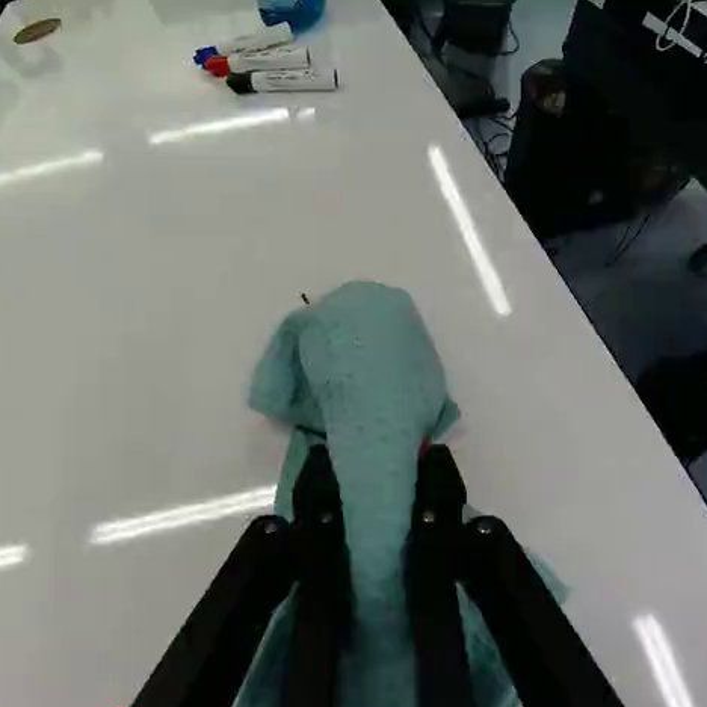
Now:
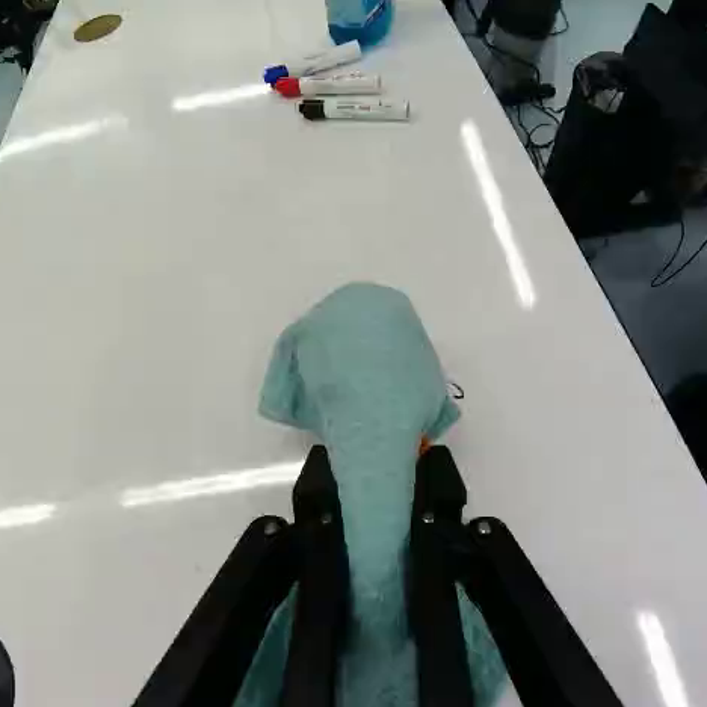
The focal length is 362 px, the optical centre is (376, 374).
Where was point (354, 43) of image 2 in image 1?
[284, 24]
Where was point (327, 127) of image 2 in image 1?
[258, 101]
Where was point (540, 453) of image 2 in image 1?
[469, 389]
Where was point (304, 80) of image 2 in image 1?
[233, 57]
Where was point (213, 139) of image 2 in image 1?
[139, 116]
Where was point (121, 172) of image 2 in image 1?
[42, 151]
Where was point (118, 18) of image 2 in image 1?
[57, 21]
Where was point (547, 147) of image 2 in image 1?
[505, 155]
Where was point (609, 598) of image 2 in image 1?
[548, 535]
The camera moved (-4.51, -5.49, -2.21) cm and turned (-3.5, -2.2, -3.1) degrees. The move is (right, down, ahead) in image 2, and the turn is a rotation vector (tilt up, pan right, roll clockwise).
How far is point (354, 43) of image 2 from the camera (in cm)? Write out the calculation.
Match in image 1: (284, 24)
Lens distortion: too large to triangulate
Depth by eye ≈ 42.6 cm
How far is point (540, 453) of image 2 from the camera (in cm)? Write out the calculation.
Match in image 1: (469, 389)
Lens distortion: small
With the camera's turn undone = (469, 389) rotated by (3.5, 2.2, 3.1) degrees = (483, 372)
Parallax in y = 372 - 453 = -81 px
Pixels from centre = 372 - 374 = -2 px
Depth = (focal length · move down - pixels from centre · move ahead) / parallax = (362 · (-5.49) - (-2) · (-2.21)) / (-81) = (-1987.38 - 4.42) / (-81) = -1991.8 / (-81) = 24.6 cm
